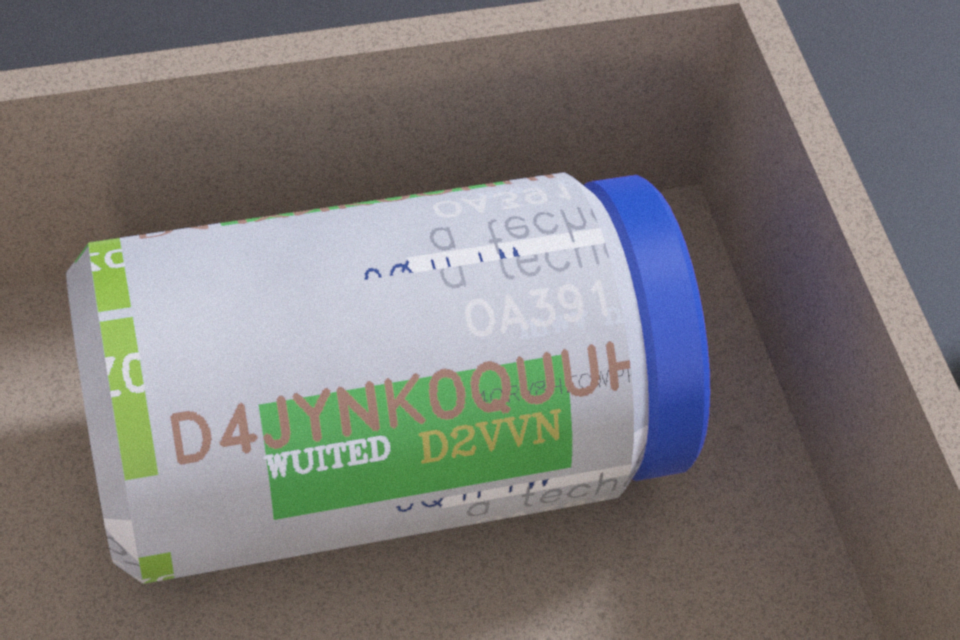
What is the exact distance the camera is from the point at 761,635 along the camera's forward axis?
466 millimetres

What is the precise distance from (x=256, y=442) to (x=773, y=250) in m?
0.159

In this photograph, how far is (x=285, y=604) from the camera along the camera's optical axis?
1.522ft

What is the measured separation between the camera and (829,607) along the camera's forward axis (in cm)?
47.1

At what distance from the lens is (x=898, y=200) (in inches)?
21.94

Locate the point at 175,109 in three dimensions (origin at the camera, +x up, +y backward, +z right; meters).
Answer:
(0.053, -0.477, -0.076)

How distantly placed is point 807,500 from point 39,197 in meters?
0.213

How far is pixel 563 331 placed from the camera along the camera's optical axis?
16.73 inches

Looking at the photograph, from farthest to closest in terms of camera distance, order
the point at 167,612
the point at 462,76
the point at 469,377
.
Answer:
the point at 462,76 > the point at 167,612 > the point at 469,377

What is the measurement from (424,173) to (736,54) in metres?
0.090

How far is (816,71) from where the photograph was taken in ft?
1.927

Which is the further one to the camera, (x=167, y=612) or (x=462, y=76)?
(x=462, y=76)

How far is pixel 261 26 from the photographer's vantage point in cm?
58.6

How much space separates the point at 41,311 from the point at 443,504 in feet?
0.465

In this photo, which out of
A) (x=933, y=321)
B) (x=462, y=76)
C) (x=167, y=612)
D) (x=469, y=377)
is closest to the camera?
(x=469, y=377)

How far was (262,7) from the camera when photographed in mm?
591

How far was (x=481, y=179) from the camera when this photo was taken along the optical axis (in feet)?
1.731

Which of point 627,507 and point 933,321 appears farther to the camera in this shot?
point 933,321

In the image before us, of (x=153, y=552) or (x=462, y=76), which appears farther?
(x=462, y=76)

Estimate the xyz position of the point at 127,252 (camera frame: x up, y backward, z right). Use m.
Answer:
(0.015, -0.429, -0.080)

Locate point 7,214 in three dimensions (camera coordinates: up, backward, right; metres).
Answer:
(0.027, -0.494, -0.123)

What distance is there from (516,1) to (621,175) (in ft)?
0.287

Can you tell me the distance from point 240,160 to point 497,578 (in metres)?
0.128
